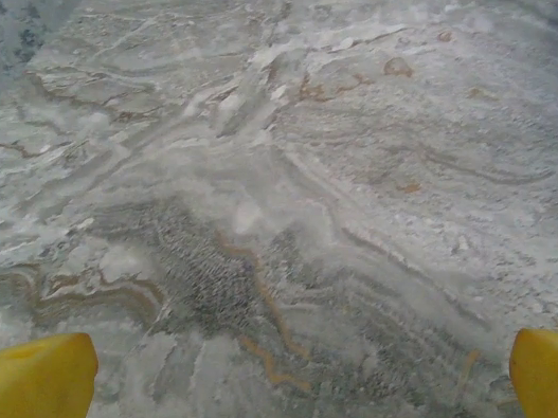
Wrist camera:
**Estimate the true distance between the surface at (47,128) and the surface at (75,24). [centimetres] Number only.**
10.7

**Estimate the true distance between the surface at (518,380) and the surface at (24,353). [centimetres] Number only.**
10.2

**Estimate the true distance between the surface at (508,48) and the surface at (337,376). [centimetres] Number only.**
17.7

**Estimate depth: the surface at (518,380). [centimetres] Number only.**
8.9

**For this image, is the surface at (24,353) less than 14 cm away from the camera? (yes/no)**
Yes

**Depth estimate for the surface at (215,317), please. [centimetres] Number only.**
14.9

